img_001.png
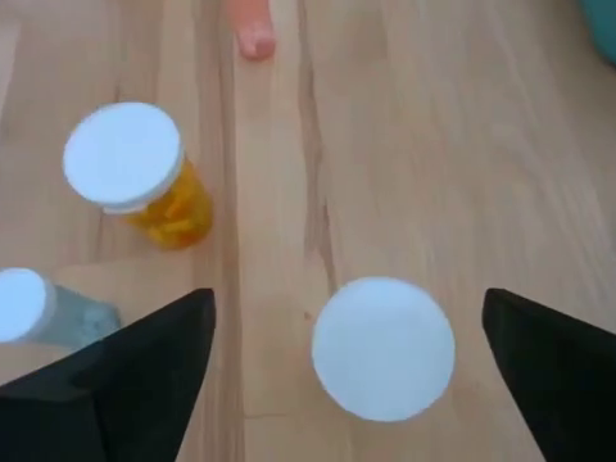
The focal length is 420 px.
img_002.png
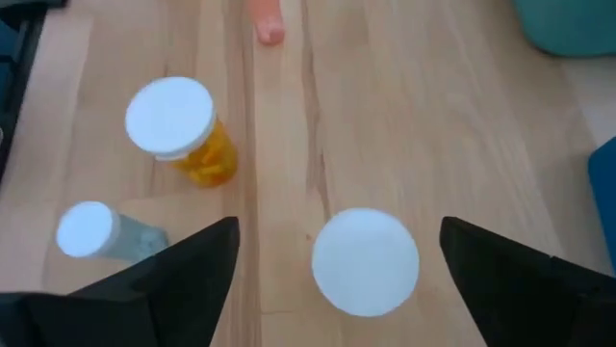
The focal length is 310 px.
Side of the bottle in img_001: left.
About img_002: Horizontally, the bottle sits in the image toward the left.
